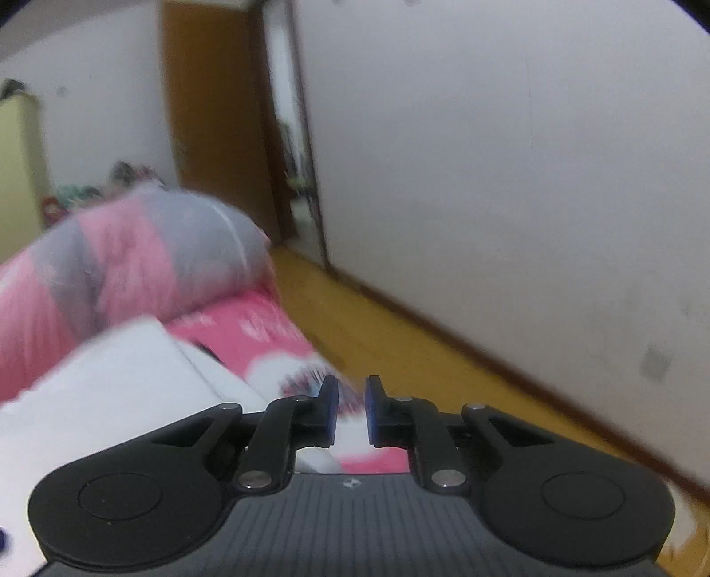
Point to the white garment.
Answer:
[110, 377]

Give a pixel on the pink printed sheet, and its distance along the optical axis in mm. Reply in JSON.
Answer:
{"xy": [266, 328], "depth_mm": 587}

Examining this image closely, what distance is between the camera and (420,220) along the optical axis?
113.9 centimetres

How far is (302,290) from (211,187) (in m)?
0.879

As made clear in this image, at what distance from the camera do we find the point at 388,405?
0.097m

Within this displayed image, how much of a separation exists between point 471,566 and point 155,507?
2.09 inches

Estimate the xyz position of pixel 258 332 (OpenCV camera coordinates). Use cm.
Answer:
(-16.8, 4.9, 57.3)

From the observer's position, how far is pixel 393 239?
4.310ft

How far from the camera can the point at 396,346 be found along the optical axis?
1332 mm

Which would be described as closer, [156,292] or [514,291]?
[156,292]

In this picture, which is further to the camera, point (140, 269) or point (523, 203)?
point (523, 203)

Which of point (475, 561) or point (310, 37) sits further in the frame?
point (310, 37)

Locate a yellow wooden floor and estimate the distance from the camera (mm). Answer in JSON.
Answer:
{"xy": [400, 346], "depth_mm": 1321}

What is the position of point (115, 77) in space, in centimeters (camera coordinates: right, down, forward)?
(-157.2, -150.2, 136.3)

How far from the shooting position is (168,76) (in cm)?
135.0

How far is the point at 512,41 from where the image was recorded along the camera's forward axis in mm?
558

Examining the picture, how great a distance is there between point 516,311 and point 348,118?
1003mm

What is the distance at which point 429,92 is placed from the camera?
0.859 metres

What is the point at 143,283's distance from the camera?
1.828 feet

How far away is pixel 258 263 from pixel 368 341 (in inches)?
30.24
